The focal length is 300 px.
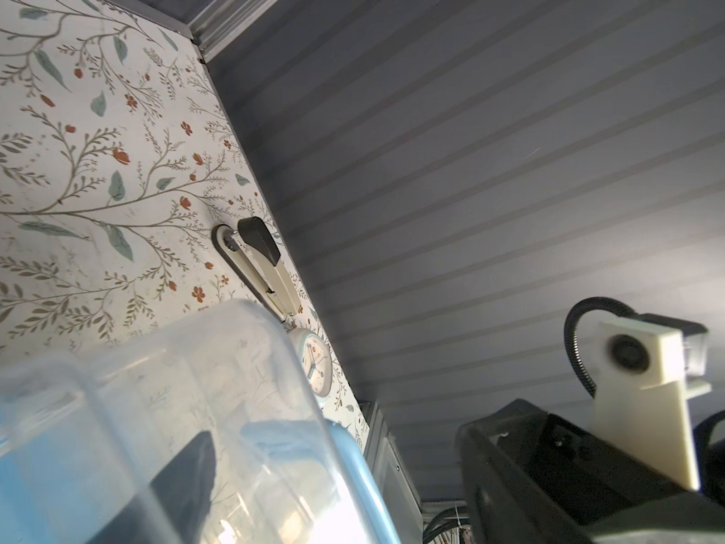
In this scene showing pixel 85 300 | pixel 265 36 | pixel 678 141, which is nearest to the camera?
pixel 85 300

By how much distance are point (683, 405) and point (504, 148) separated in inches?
14.90

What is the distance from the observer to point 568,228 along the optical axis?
48.6cm

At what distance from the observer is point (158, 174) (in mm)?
324

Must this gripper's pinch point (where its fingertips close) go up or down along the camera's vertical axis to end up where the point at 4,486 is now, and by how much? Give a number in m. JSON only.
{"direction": "down", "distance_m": 0.069}

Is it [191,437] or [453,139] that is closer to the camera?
[191,437]

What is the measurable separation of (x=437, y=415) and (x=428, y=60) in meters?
0.600

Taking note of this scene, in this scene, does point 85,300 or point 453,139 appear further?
point 453,139

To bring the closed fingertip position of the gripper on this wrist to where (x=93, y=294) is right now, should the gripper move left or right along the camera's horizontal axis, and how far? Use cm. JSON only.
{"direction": "left", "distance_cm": 21.3}

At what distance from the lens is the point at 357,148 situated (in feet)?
1.692

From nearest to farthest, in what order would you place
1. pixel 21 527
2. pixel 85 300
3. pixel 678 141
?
pixel 21 527 < pixel 85 300 < pixel 678 141

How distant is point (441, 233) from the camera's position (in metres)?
0.528

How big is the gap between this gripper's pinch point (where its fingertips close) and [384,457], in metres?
0.619

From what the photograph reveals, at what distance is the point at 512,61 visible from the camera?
1.433 ft

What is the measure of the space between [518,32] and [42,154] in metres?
0.548

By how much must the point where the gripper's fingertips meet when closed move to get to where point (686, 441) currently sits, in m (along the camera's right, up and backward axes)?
(0.179, -0.032, -0.082)

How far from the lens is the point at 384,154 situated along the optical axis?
50.9cm

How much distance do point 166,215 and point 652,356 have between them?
411 millimetres

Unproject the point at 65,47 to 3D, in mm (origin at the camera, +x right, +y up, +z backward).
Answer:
(-284, 199, -266)

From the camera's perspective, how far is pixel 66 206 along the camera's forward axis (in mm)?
232

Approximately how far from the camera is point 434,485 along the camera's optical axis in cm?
70.7

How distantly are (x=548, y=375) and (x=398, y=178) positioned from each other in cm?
41.5

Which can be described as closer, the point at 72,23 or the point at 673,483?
the point at 673,483

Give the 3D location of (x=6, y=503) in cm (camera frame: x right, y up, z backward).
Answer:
(-21.2, -12.9, -16.3)

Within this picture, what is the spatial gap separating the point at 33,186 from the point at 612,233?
0.669 metres

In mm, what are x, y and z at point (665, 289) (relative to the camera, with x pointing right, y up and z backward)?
(439, -24, -485)

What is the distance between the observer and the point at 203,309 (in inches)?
12.81
